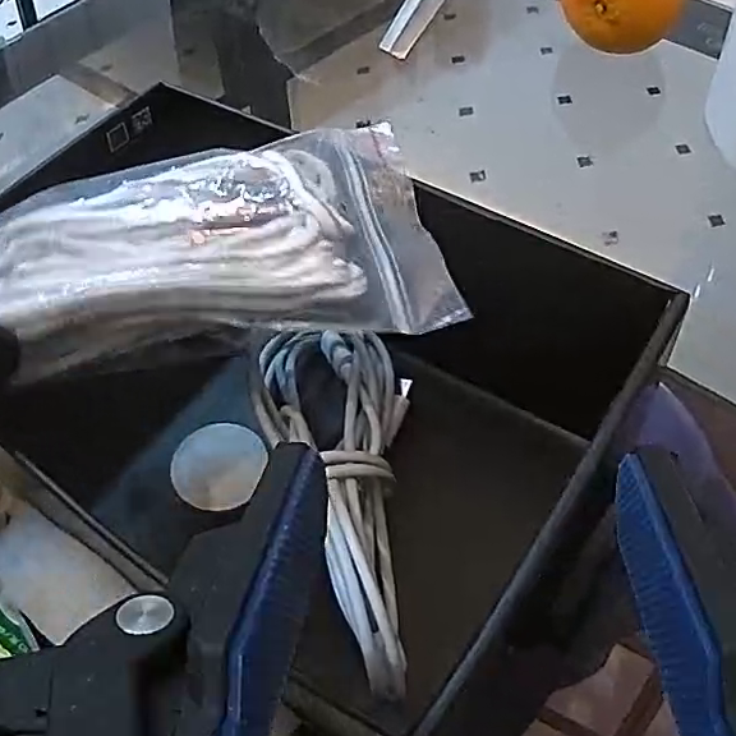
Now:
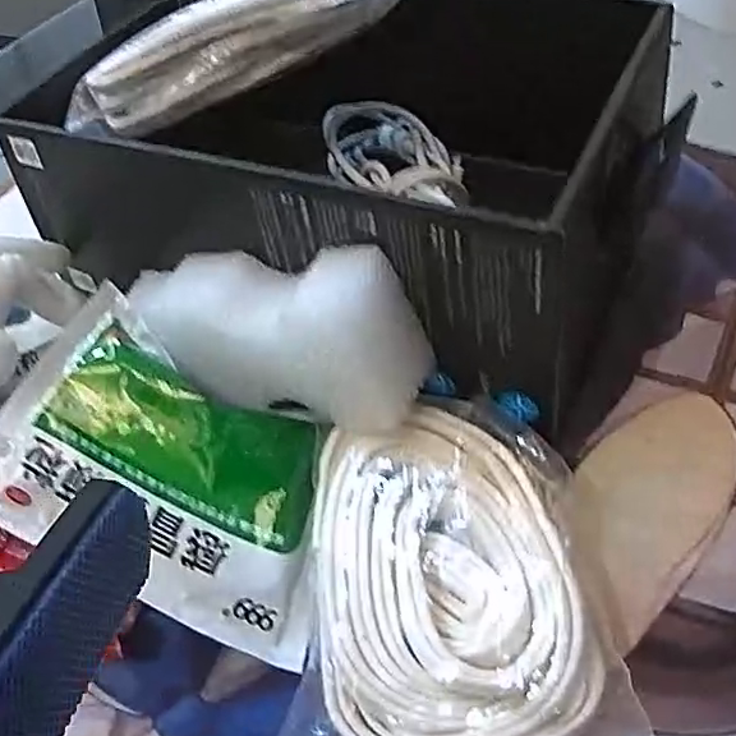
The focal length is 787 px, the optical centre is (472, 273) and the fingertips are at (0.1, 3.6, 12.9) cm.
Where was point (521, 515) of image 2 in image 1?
out of view
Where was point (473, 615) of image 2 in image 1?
out of view
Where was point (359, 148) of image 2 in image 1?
[287, 363]
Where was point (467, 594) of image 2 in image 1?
out of view
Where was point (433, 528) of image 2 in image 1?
out of view
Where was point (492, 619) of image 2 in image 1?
out of view
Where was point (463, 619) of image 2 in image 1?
out of view
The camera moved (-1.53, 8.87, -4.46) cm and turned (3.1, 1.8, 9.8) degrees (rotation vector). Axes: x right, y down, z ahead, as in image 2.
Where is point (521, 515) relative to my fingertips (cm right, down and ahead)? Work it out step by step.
Same point in image 1: out of view, so can't triangulate
Depth by eye ≈ 16.0 cm
Right of the camera ≈ 1.0 cm
Down from the camera ≈ 5.1 cm
Offset = (right, down, depth) − fingertips = (1.0, 5.1, 16.0) − (0.1, 3.6, 12.9) = (0.9, 1.5, 3.1) cm
Between the fingers? no
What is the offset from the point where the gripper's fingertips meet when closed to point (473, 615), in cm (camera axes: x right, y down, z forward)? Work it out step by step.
Same point in image 1: out of view, so can't triangulate
Depth by eye ≈ 14.8 cm
Right of the camera ≈ 0.0 cm
Down from the camera ≈ 6.9 cm
Offset = (right, down, depth) − fingertips = (0.0, 6.9, 14.8) − (0.1, 3.6, 12.9) = (-0.1, 3.3, 1.9) cm
Between the fingers? no
